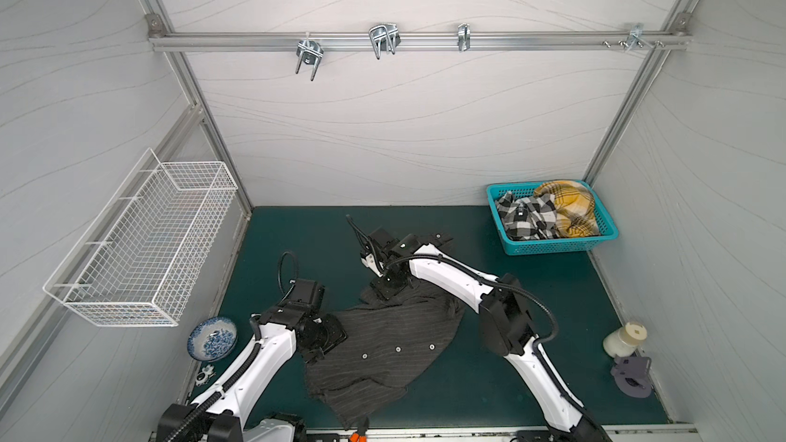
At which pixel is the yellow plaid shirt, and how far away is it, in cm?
(577, 216), 109.0 cm
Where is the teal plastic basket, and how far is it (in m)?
(532, 217), 1.087 m
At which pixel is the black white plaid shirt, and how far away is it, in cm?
(531, 217), 108.6 cm
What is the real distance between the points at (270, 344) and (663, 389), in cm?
97.5
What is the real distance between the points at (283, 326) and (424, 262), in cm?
28.7
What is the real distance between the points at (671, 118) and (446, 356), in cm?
81.7
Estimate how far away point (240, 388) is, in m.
0.462
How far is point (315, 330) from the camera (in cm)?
70.9
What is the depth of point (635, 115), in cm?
97.8
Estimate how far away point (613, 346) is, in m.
0.884
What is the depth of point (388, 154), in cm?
111.8
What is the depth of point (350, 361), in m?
0.872
